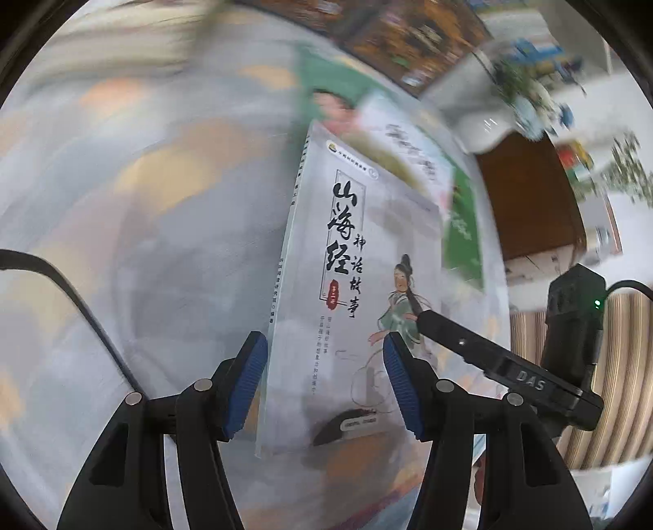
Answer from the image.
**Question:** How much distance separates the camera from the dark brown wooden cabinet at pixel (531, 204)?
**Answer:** I'd say 42.2 cm.

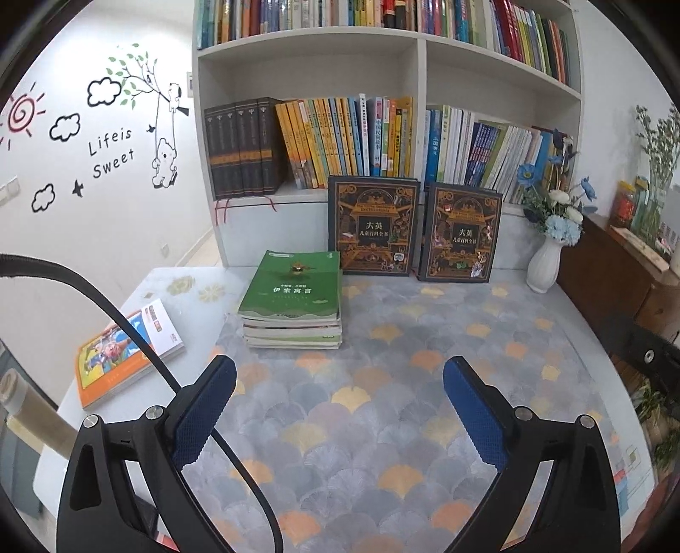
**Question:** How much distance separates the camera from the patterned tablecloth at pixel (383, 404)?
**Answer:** I'd say 34.8 cm.

